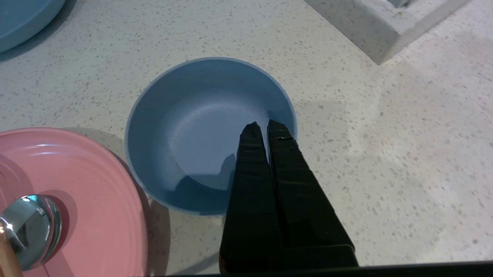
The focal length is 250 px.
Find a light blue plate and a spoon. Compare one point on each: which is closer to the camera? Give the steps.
Light blue plate: pixel (23, 15), depth ≈ 26.4 cm
Spoon: pixel (28, 226), depth ≈ 18.3 cm
Depths: 18.3 < 26.4
Closer to the camera: spoon
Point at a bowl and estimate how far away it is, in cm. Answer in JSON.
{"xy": [192, 130], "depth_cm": 21.3}
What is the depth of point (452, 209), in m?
0.20
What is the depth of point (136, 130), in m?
0.18
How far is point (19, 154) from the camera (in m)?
0.21
